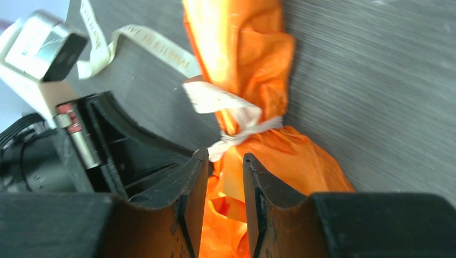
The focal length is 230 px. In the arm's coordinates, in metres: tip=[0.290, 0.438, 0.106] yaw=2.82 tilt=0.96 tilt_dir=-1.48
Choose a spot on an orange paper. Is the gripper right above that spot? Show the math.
Orange paper: at (242, 45)
Where the gripper would land: (271, 145)
Gap right in the image ≈ -0.001 m
Gap up in the image ≈ 0.078 m
Image right, in the arm's axes = (cos(yaw), sin(yaw)) = (cos(2.82), sin(2.82)) = (-0.949, 0.316)
Image up, in the arm's axes = (-sin(yaw), cos(yaw)) = (-0.316, -0.949)
Move = gap right × image right + gap up × image up = -0.001 × (-0.949, 0.316) + 0.078 × (-0.316, -0.949) = (-0.024, -0.074) m
Target = tip + move = (0.290, 0.438) + (-0.024, -0.074) = (0.266, 0.364) m
Distance to move = √((-0.024)² + (-0.074)²) = 0.078 m
Lined up (within 0.02 m)? 0.078 ≥ 0.02, so no
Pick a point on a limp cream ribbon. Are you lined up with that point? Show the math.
Limp cream ribbon: at (211, 99)
Where the gripper would land: (271, 145)
Gap right in the image ≈ -0.025 m
Gap up in the image ≈ 0.039 m
Image right, in the arm's axes = (cos(yaw), sin(yaw)) = (cos(2.82), sin(2.82)) = (-0.949, 0.316)
Image up, in the arm's axes = (-sin(yaw), cos(yaw)) = (-0.316, -0.949)
Move = gap right × image right + gap up × image up = -0.025 × (-0.949, 0.316) + 0.039 × (-0.316, -0.949) = (0.011, -0.045) m
Target = tip + move = (0.290, 0.438) + (0.011, -0.045) = (0.301, 0.393) m
Distance to move = √(0.011² + (-0.045)²) = 0.046 m
Lined up (within 0.02 m)? 0.046 ≥ 0.02, so no
